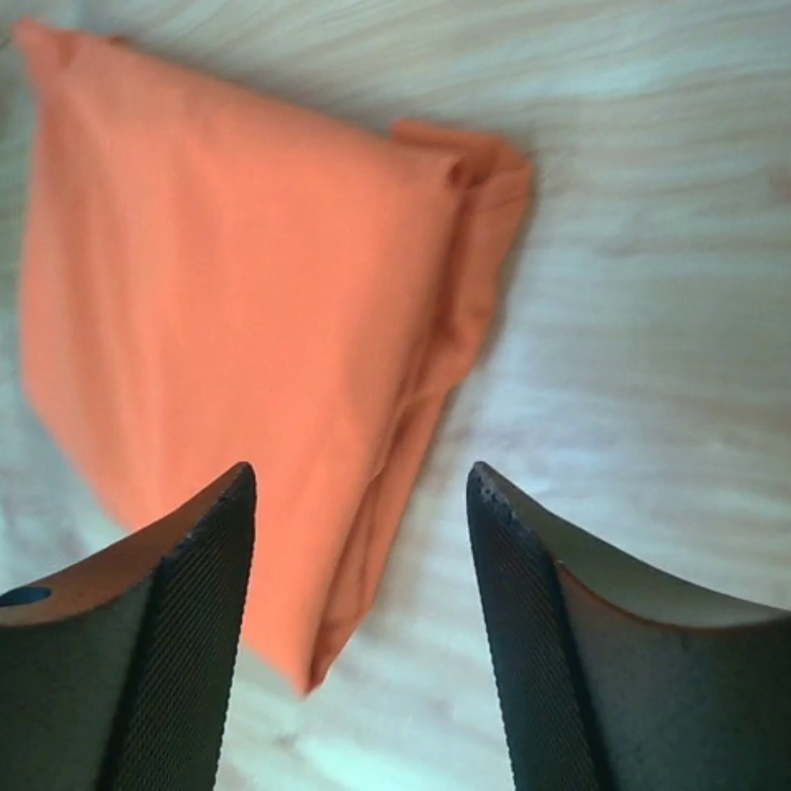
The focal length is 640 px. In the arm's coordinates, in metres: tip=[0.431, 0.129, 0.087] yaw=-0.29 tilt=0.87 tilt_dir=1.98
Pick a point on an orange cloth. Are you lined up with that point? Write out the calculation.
Orange cloth: at (262, 279)
Spot straight below the gripper: (498, 413)
Gap right in the image ~ -0.069 m
Gap up in the image ~ 0.041 m
Image right, in the arm's axes = (cos(yaw), sin(yaw)) = (cos(-0.29), sin(-0.29)) = (0.958, -0.286)
Image up, in the arm's axes = (-sin(yaw), cos(yaw)) = (0.286, 0.958)
Move = gap right * image right + gap up * image up = -0.069 * (0.958, -0.286) + 0.041 * (0.286, 0.958) = (-0.054, 0.059) m
Goal = tip + move = (0.431, 0.129) + (-0.054, 0.059) = (0.377, 0.188) m
Distance to move = sqrt((-0.054)**2 + 0.059**2) = 0.080 m
Lined up (within 0.02 m)? 0.080 >= 0.02, so no
